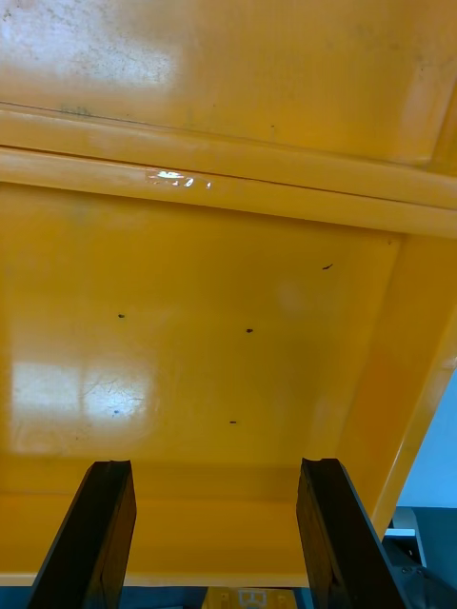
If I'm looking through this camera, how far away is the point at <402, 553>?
Roughly 62.1 centimetres from the viewpoint.
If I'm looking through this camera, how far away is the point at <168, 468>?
Roughly 32.6 centimetres from the viewpoint.
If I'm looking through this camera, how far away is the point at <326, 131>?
Roughly 23.5 centimetres from the viewpoint.
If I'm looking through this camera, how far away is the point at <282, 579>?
Roughly 29.6 centimetres from the viewpoint.
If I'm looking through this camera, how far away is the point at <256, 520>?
Roughly 33.4 centimetres from the viewpoint.
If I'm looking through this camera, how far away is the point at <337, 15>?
Roughly 21.3 centimetres from the viewpoint.
